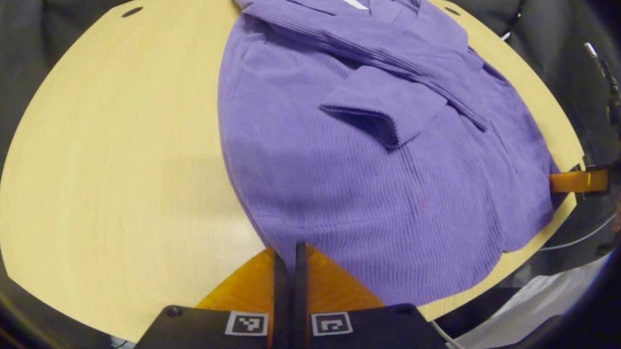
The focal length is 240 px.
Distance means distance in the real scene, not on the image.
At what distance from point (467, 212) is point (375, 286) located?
0.357 ft

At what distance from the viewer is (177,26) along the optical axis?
253 millimetres

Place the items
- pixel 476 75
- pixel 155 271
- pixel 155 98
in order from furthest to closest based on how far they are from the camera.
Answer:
pixel 476 75 > pixel 155 98 > pixel 155 271

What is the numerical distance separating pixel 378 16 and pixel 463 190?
370mm

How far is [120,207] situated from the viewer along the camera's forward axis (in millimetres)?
140

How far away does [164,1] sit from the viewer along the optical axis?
0.309 metres

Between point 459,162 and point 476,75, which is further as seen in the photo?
point 476,75

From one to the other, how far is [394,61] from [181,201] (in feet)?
0.823

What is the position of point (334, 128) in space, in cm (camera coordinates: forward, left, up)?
(18.8, -2.0, 4.3)

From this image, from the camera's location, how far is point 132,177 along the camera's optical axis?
6.00 inches

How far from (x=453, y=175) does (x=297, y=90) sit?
17.1 cm

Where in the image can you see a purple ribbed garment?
(334, 177)

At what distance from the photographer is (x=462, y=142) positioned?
200 mm

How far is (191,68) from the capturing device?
8.31 inches

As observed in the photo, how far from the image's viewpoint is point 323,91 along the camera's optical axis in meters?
0.206

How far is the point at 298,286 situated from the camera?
3.93 inches

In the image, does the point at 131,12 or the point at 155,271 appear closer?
the point at 155,271

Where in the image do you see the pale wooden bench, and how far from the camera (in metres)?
(115, 162), 0.155 metres

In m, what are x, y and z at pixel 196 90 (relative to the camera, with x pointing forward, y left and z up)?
(0.198, 0.114, 0.094)
